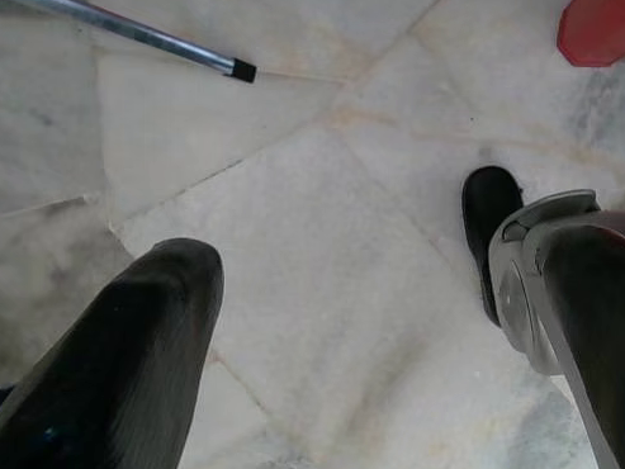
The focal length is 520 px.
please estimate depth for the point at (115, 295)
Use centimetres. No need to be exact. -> 7 cm.
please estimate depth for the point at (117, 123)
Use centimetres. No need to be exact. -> 69 cm.
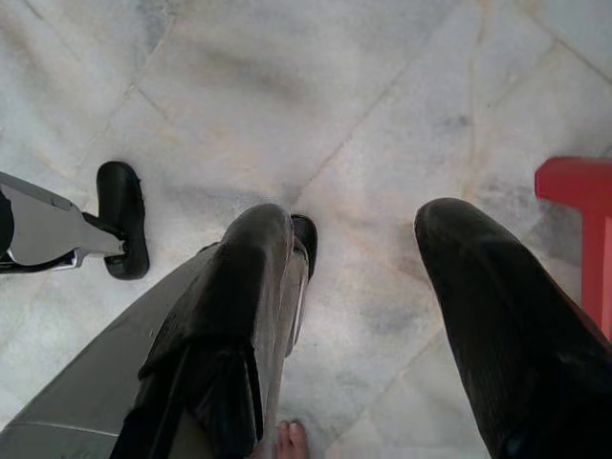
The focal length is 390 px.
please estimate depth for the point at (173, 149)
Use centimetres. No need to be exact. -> 62 cm.
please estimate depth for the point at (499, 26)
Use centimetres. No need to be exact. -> 57 cm.
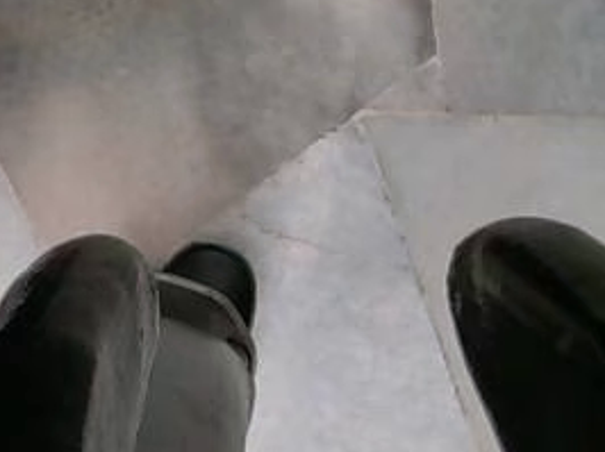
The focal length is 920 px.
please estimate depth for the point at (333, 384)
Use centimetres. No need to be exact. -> 63 cm.
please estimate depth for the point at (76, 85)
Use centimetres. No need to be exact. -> 61 cm.
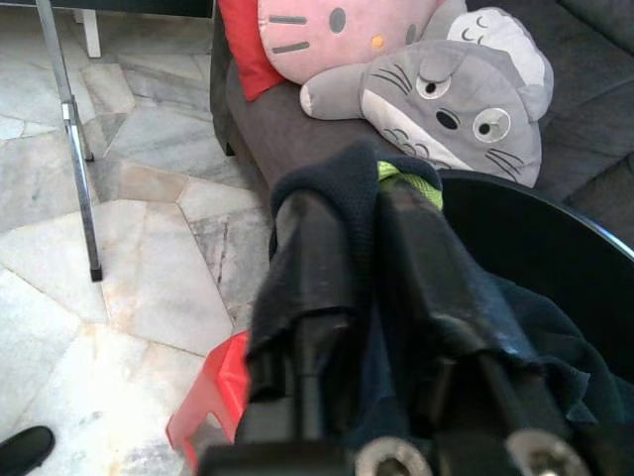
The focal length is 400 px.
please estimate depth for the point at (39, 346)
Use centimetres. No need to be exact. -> 82 cm.
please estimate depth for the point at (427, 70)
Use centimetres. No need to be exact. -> 72 cm.
